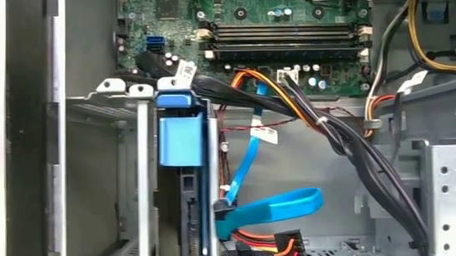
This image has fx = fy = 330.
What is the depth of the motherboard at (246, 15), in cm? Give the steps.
Actual span ≈ 24.3 cm
Edges: (118, 15), (369, 15)
Apparent span = 369 - 118 = 251 px
Distance from the camera = focal length * actual span / apparent span = 330 * 24.3 / 251 = 31.9 cm
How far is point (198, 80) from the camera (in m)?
0.25
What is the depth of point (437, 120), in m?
0.22
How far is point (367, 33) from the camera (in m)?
0.30
